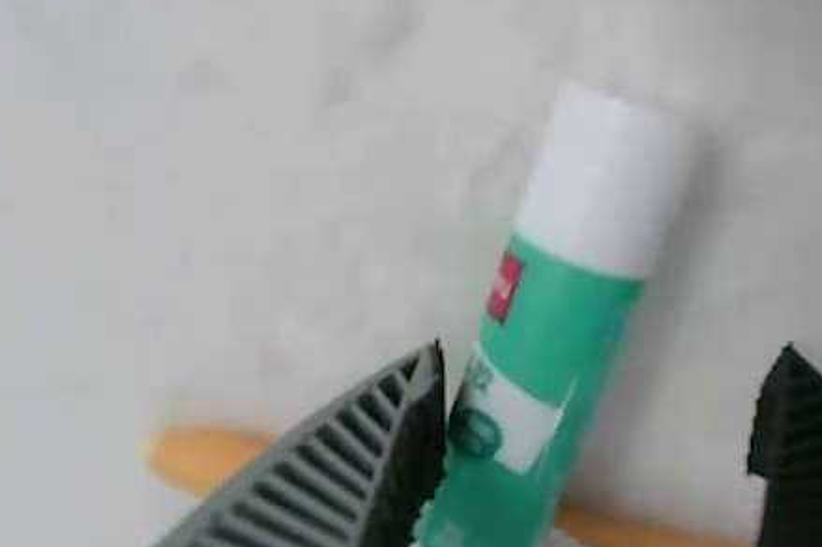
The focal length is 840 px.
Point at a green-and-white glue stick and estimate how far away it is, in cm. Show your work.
Position in the image: (603, 197)
Edge pixels: (472, 350), (600, 395)
Apparent size = sqrt((600 - 472)^2 + (395 - 350)^2) = 136 px
Real size ≈ 2.1 cm
Depth = focal length * real size / apparent size = 840 * 2.1 / 136 = 13.0 cm
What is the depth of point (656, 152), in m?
0.122
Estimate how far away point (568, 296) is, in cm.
12.6
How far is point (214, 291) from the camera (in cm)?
14.6
